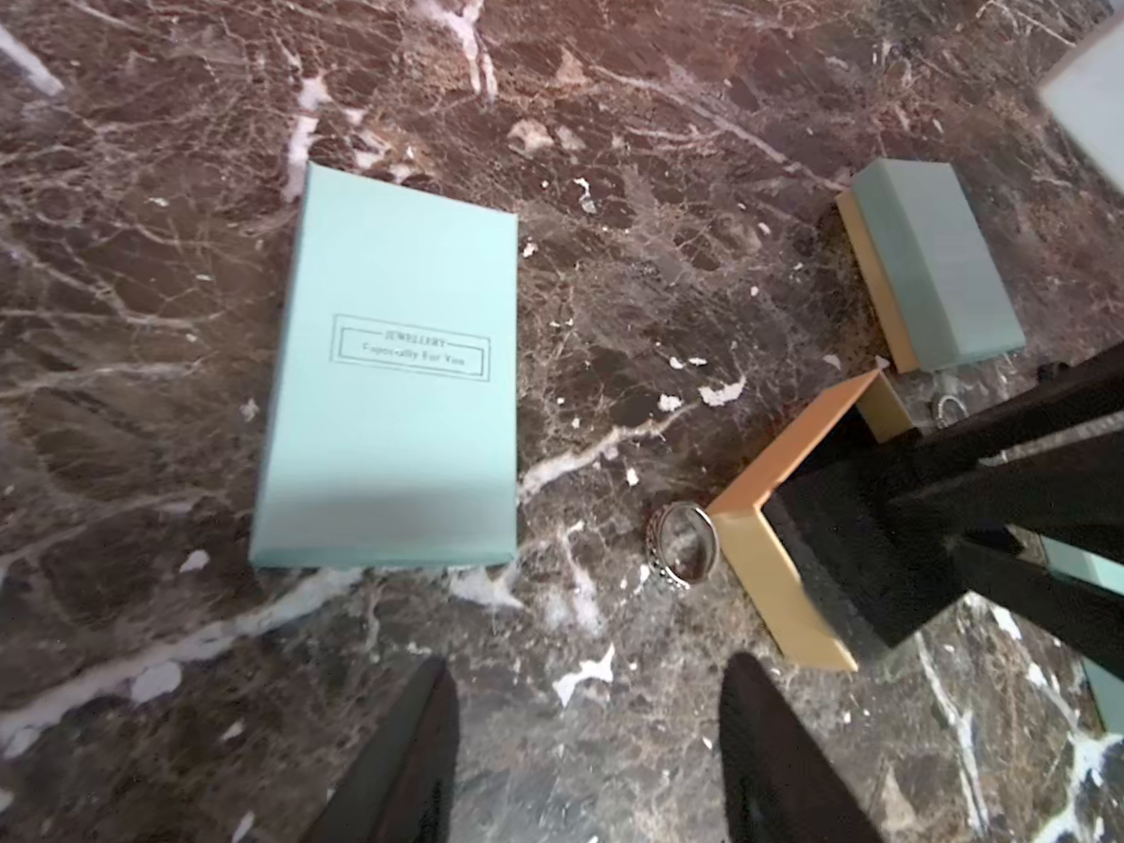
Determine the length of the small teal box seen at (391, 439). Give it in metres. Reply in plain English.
close to 0.08 meters
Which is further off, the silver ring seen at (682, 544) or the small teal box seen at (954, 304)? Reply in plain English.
The small teal box.
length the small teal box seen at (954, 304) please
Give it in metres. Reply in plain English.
Around 0.08 meters long.
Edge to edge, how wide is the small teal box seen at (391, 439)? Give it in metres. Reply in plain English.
Just about 0.05 meters.
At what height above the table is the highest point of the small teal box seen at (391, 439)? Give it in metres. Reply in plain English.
Its top is 0.03 meters up.
